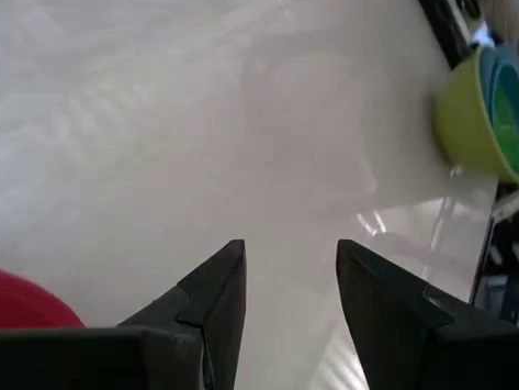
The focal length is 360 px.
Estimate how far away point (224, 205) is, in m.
0.25
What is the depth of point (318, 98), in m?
0.34
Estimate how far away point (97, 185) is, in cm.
19.5
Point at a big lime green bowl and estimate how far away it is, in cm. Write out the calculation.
Location: (464, 119)
Endpoints: (451, 78), (508, 181)
Size in pixels = √((508 − 451)² + (181 − 78)²) = 118 px
Physical size ≈ 14.6 cm
Distance = focal length × physical size / size in pixels = 360 × 14.6 / 118 = 44.5 cm
